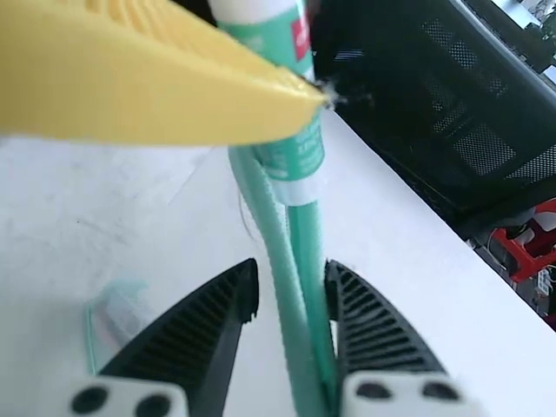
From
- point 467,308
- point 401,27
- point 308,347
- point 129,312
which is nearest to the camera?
point 308,347

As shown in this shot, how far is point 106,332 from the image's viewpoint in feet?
0.827

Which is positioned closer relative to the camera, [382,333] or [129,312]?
[382,333]

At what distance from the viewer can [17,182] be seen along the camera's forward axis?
10.58 inches

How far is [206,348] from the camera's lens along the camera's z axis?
0.093 m

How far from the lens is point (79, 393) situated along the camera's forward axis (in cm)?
7.7

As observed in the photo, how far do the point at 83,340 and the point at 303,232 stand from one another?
0.638 ft

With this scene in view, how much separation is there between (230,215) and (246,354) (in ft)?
0.368

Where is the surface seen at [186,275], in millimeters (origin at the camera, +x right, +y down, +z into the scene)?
(-75, 50, 290)

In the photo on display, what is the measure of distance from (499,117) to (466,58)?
98 mm

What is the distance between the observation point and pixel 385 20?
609 millimetres

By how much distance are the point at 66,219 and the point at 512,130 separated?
579mm

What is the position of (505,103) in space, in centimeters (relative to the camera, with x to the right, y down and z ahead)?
(30.5, -14.7, 55.0)

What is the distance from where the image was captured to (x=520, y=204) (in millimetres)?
649

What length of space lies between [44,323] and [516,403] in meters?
0.414

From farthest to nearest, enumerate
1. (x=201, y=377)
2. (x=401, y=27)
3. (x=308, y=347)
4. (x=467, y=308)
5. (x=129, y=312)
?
1. (x=401, y=27)
2. (x=467, y=308)
3. (x=129, y=312)
4. (x=308, y=347)
5. (x=201, y=377)

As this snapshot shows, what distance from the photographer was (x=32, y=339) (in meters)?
0.232

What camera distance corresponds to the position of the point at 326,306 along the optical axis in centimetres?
12.4

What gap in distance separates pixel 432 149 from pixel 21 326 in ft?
2.060

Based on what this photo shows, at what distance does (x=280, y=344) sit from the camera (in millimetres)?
301

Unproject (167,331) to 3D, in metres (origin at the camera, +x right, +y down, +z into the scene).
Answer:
(-0.030, 0.031, 0.099)

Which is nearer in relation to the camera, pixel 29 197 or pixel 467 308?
pixel 29 197

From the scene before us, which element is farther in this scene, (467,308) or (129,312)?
(467,308)
